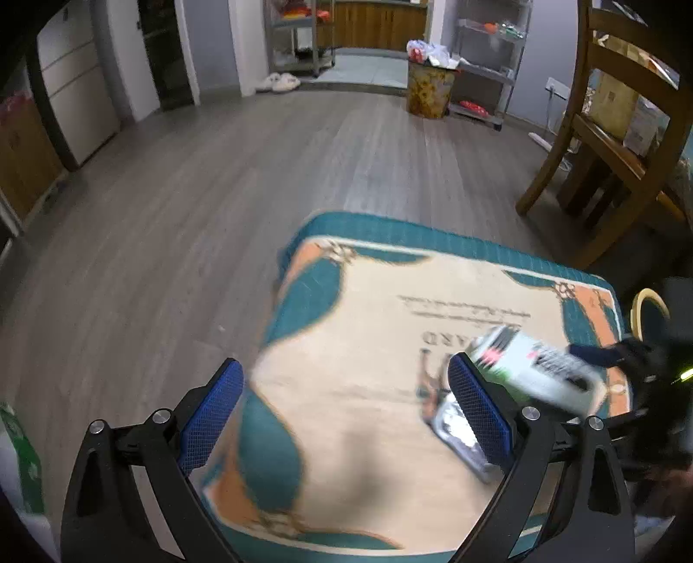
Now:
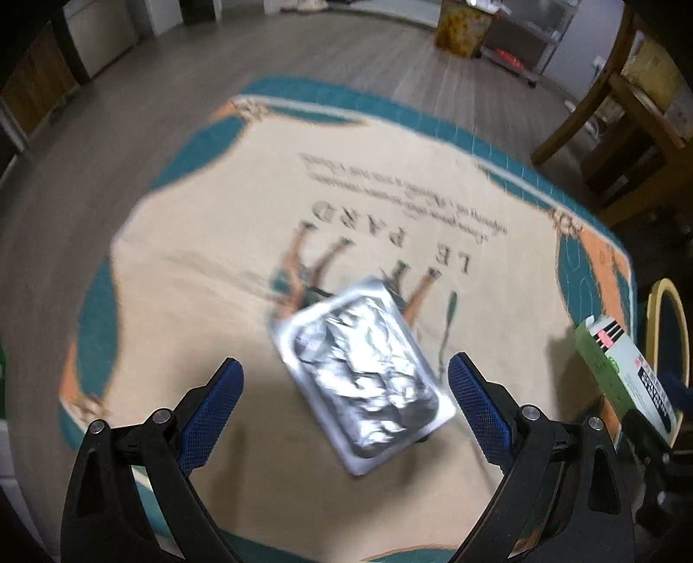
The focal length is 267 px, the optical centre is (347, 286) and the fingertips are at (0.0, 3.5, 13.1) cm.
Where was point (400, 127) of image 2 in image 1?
[453, 255]
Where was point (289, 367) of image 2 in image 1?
[443, 439]
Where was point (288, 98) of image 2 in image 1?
[364, 239]
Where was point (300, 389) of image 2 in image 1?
[450, 448]
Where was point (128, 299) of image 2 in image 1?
[302, 430]
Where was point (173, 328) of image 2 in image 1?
[355, 441]
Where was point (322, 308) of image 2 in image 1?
[450, 397]
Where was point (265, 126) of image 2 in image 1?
[358, 269]
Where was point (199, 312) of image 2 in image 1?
[373, 425]
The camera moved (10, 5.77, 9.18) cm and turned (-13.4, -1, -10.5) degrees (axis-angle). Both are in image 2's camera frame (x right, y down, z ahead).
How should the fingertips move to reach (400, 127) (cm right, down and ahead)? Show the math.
In image 1: (453, 255)
Lens distortion: too large to triangulate
Depth by eye ≈ 20.5 cm
Right of the camera ≈ 4.8 cm
Down from the camera ≈ -14.2 cm
Offset = (right, down, depth) − fingertips = (4.8, -14.2, 20.5) − (0.0, 3.5, 13.1) = (4.8, -17.7, 7.4) cm
Between the fingers? no
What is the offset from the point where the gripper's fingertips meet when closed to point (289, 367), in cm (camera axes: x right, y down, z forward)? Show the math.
In image 1: (443, 439)
Lens distortion: too large to triangulate
Depth by eye ≈ 13.9 cm
Right of the camera ≈ -3.2 cm
Down from the camera ≈ 4.5 cm
Offset = (right, down, depth) − fingertips = (-3.2, 4.5, 13.9) − (0.0, 3.5, 13.1) = (-3.2, 1.0, 0.8) cm
Between the fingers? maybe
